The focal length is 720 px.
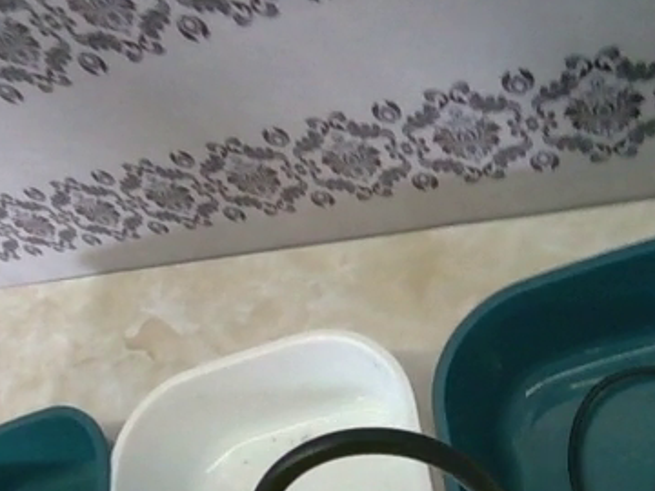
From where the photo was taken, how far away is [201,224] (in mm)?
452

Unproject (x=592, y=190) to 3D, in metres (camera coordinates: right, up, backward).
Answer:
(0.131, 0.027, -0.375)

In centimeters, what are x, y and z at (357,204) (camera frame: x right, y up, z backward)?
(1.6, 2.3, -41.3)

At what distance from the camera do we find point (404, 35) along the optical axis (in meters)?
0.305

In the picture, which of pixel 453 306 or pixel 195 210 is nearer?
pixel 453 306

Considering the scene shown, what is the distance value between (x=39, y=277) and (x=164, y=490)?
253 millimetres

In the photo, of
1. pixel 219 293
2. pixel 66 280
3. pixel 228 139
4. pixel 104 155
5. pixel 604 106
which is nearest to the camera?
pixel 604 106

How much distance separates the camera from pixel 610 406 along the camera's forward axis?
0.326 meters

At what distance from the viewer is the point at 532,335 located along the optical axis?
322 millimetres

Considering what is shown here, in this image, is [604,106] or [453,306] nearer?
[604,106]

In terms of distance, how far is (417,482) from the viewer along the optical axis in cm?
34.4

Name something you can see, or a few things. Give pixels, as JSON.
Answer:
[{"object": "teal tray", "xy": [615, 250]}, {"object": "black cable", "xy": [359, 448]}]

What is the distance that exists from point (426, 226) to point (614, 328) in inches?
4.98

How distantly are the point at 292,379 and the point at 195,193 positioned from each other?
131 millimetres

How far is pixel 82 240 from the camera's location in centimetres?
49.1

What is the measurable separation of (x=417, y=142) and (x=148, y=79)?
0.135 m

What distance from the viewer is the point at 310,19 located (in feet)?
0.991

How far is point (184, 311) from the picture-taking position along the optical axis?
47.3cm
